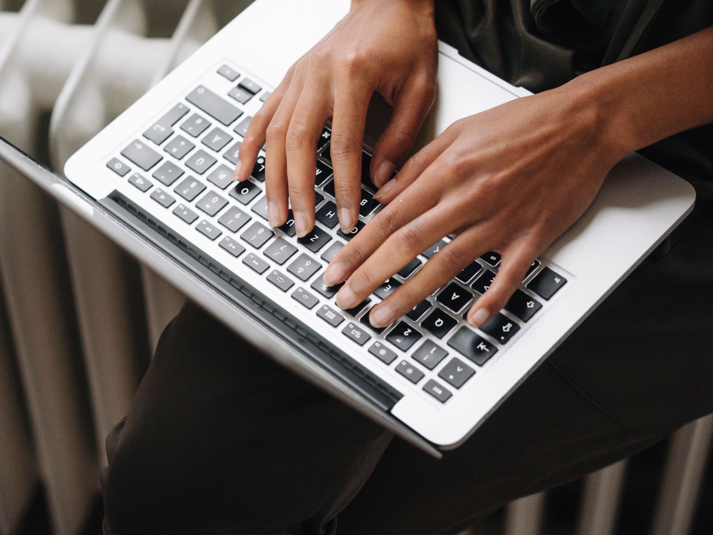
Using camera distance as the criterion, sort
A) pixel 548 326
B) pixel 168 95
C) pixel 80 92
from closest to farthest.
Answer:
pixel 548 326
pixel 168 95
pixel 80 92

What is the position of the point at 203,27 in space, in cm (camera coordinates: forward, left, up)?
(83, 14, 22)

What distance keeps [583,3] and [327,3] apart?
0.18 m

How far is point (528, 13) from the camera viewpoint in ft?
1.95

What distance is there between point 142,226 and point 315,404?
0.15 metres

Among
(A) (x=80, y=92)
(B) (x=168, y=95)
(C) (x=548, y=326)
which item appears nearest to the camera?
(C) (x=548, y=326)

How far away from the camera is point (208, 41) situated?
640 millimetres

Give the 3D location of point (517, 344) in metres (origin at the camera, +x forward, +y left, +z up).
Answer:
(0.50, -0.09, -0.04)

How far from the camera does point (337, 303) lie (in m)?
0.51

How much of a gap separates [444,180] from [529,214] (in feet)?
0.17

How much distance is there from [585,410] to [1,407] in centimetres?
69

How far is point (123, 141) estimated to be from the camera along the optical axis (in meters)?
0.59

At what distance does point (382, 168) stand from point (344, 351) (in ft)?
0.40

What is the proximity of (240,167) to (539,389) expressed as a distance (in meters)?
0.23

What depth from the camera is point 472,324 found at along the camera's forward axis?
0.51 m

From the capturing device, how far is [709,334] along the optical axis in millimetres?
563

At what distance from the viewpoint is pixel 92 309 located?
872 millimetres

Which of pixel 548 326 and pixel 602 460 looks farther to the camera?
pixel 602 460

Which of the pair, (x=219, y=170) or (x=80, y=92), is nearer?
(x=219, y=170)

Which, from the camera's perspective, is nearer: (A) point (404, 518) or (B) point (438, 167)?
(B) point (438, 167)

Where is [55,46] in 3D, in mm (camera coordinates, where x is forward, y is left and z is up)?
(806, 272, 200)

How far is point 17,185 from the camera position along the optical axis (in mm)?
813

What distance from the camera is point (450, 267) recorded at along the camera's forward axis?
1.68 feet
